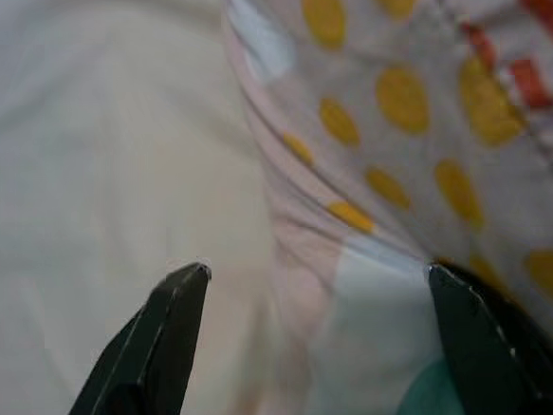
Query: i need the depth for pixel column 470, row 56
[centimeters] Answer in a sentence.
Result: In camera coordinates, pixel column 470, row 56 has a depth of 6.1 centimeters.
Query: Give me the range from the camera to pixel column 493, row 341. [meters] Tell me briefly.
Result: Pixel column 493, row 341 sits 0.076 meters from the camera.
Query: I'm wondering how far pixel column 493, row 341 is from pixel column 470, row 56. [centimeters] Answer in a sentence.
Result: The vector from pixel column 470, row 56 to pixel column 493, row 341 has a length of 5.5 centimeters.
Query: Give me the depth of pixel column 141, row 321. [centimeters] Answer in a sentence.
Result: The estimated depth of pixel column 141, row 321 from the camera is 8.2 centimeters.
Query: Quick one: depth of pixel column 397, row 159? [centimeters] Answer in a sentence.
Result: The estimated depth of pixel column 397, row 159 from the camera is 8.5 centimeters.
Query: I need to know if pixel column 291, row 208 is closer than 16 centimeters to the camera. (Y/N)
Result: Y
